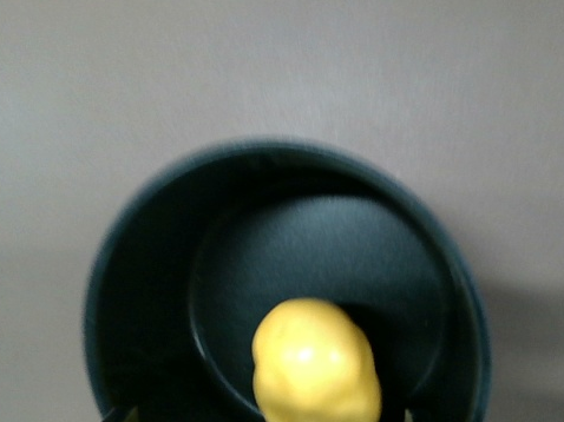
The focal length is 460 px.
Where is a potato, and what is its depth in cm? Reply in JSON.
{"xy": [315, 377], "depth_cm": 20.8}
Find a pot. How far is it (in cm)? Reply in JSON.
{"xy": [315, 254], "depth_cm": 25.1}
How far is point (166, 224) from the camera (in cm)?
22.4
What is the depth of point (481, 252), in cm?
24.2
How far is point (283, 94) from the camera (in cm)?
26.1
